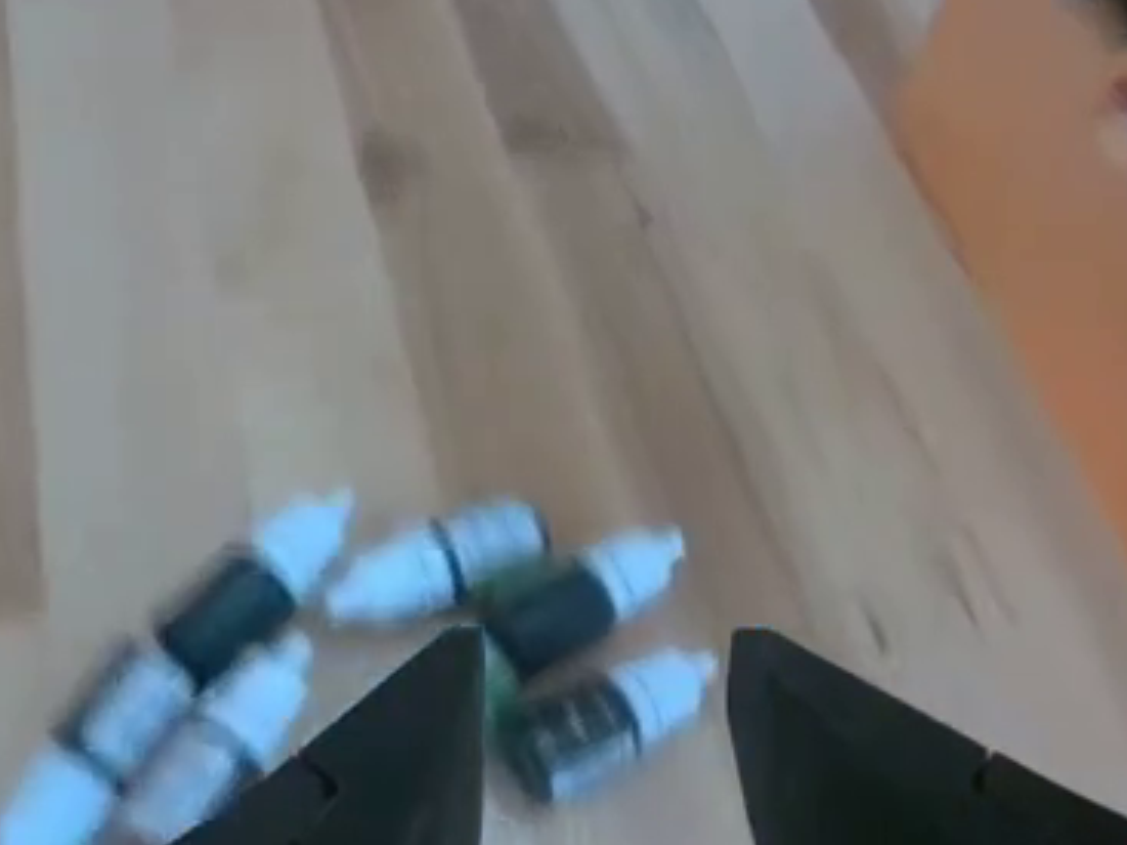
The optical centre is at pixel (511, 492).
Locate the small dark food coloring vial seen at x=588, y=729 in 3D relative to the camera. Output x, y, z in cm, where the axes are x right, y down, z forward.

(1.5, 4.6, 19.5)

